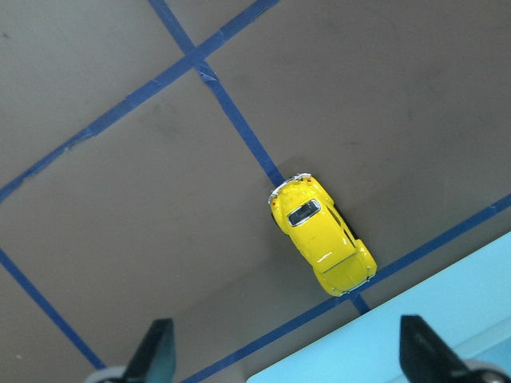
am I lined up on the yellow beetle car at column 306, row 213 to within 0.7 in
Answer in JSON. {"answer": false}
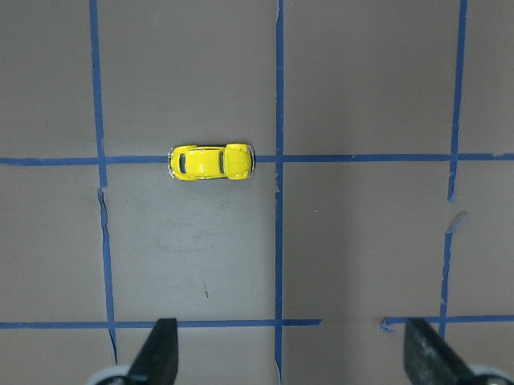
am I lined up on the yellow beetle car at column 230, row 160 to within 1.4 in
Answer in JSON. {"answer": false}
